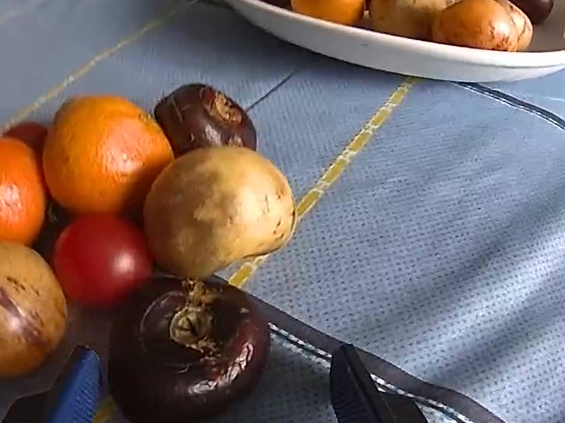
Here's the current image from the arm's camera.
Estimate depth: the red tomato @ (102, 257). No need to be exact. ~13 centimeters
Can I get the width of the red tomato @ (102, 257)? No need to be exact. ~3 centimeters
